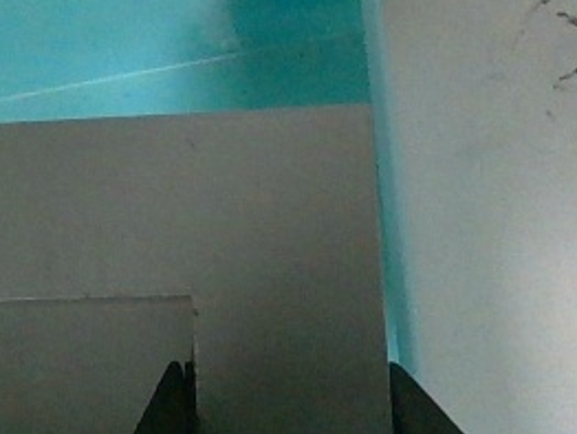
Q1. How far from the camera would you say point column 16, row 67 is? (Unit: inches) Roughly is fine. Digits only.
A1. 12

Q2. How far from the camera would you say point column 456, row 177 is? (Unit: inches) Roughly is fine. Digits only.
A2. 11

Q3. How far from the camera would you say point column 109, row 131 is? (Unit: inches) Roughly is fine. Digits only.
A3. 4

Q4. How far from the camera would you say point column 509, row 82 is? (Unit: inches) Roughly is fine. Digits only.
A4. 12

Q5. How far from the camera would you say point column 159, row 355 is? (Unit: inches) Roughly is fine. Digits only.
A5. 4

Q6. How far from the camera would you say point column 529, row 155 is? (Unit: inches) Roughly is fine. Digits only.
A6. 11

